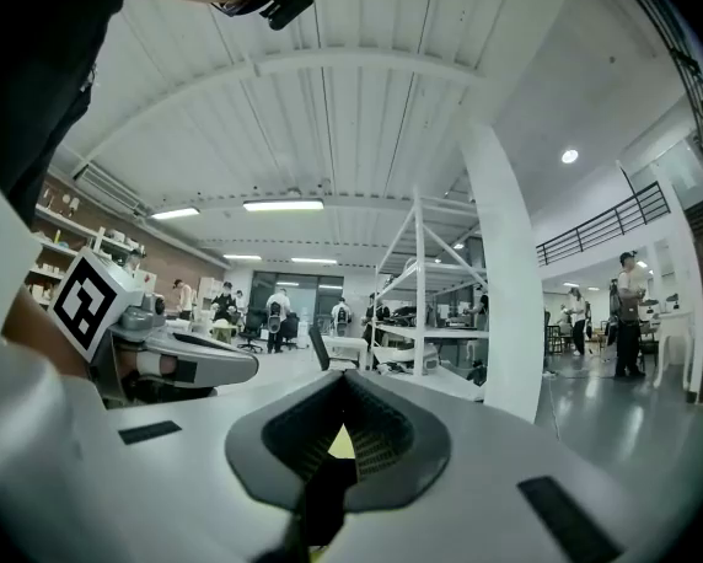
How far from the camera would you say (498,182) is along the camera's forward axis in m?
0.959

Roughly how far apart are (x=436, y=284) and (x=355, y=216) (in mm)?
2216

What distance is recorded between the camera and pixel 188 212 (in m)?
2.427

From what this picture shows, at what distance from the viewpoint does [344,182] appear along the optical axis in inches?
96.66

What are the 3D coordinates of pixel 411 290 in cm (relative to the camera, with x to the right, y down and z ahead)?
(66.5, 10.4, 202.7)

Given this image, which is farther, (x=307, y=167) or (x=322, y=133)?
(x=307, y=167)

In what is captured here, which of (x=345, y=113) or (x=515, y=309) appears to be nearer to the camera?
(x=515, y=309)

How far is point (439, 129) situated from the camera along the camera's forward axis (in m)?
1.485

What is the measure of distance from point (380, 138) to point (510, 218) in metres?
1.546

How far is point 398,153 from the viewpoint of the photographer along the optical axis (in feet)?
6.154

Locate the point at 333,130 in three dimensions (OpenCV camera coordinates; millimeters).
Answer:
(-176, -1588, 1634)

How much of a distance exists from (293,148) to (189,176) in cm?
184.2

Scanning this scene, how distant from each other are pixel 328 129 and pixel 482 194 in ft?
5.279

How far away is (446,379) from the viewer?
134.1 cm

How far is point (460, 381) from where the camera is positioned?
126.5 centimetres

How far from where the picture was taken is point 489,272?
3.277 feet

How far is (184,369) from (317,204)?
255.6 centimetres

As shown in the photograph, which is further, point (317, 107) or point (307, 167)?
point (307, 167)

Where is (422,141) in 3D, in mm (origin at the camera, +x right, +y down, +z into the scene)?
(780, -1510, 1675)

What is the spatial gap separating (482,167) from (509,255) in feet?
2.194

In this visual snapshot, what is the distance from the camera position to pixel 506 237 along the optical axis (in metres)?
0.890

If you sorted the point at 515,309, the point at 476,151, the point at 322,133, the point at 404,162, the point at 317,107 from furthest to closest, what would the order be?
the point at 404,162 → the point at 322,133 → the point at 317,107 → the point at 476,151 → the point at 515,309

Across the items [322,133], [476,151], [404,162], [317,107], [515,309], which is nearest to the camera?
[515,309]
